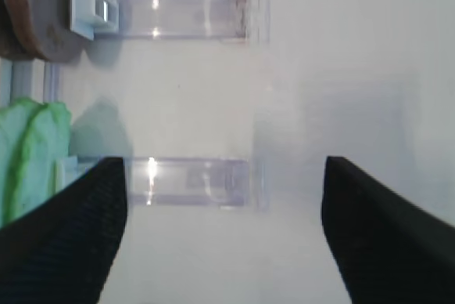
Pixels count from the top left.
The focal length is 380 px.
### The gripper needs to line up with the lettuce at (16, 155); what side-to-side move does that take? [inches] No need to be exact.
4 inches to the left

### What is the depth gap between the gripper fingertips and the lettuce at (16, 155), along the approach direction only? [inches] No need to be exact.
3 inches

